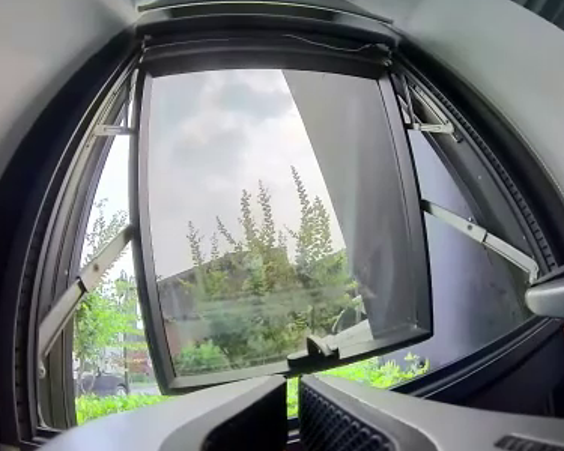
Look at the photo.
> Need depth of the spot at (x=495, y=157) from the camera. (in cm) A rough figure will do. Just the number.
32
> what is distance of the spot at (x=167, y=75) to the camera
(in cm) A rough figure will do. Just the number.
53
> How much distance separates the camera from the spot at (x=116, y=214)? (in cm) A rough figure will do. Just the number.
39
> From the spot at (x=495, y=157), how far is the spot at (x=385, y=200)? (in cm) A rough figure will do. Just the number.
29
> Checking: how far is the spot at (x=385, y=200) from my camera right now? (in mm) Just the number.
580
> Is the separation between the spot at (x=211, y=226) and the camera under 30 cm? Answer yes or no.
No
